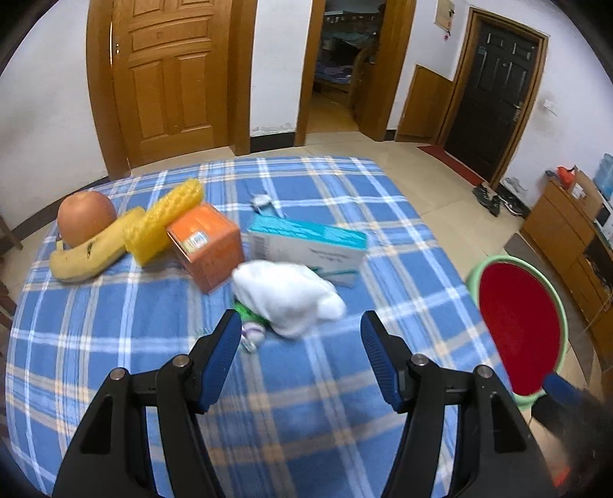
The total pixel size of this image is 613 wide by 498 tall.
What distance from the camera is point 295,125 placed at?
152.4 centimetres

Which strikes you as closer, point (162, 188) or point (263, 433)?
point (263, 433)

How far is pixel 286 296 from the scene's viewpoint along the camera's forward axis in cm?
13.1

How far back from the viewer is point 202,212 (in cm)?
16.9

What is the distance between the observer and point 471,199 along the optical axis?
1567 millimetres

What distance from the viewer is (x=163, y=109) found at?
1.145m

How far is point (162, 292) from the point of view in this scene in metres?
0.174

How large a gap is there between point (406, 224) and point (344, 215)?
0.080 metres

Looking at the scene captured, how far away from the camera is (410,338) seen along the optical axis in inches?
6.78

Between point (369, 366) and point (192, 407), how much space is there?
0.439 ft

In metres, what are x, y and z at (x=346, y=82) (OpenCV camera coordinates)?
(0.625, -2.478, 2.731)

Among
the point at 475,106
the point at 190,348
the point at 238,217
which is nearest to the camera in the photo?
the point at 190,348

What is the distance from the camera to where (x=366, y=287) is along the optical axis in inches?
7.97

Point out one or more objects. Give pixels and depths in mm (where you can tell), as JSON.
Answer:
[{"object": "closed wooden door", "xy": [168, 77], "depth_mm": 993}, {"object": "checked tablecloth", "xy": [114, 326], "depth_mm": 145}, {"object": "dark door", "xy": [494, 91]}, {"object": "white crumpled tissue", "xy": [287, 297], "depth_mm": 131}, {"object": "open doorway", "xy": [337, 64], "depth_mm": 3065}]

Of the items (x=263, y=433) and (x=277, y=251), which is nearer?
(x=263, y=433)

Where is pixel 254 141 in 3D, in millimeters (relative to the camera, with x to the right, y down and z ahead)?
(-340, -769, 1469)

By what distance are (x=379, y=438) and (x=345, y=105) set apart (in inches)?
141.12

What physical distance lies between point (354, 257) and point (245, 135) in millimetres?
1521
